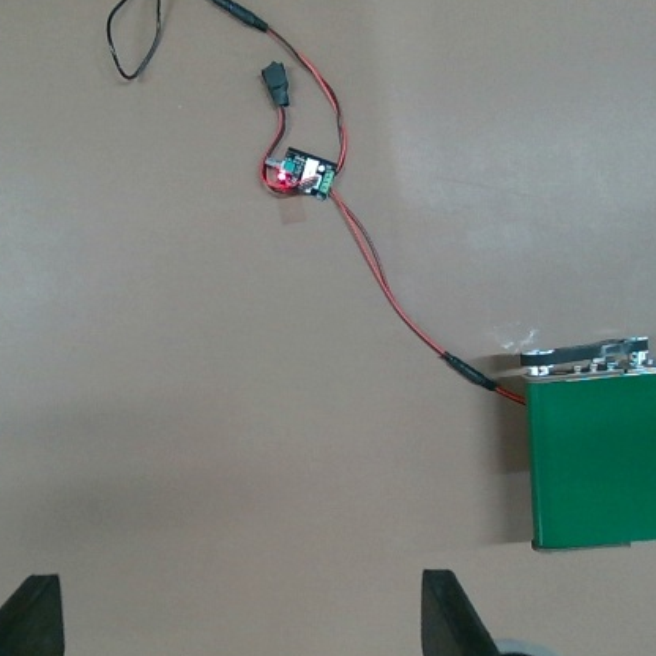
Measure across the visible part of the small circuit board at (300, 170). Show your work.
Physical size ~ 5.0 cm
Edge pixels: (281, 164), (331, 182)
Size in the image = sqrt((331 - 281)**2 + (182 - 164)**2) = 53 px
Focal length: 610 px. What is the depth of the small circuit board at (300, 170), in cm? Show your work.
Distance from the camera = focal length * physical size / size in the image = 610 * 5.0 / 53 = 57.5 cm
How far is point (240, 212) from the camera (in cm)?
58.1
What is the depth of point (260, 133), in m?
0.572
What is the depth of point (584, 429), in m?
0.526
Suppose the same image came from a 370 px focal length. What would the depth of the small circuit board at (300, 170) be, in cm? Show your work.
Distance from the camera = focal length * physical size / size in the image = 370 * 5.0 / 53 = 34.9 cm
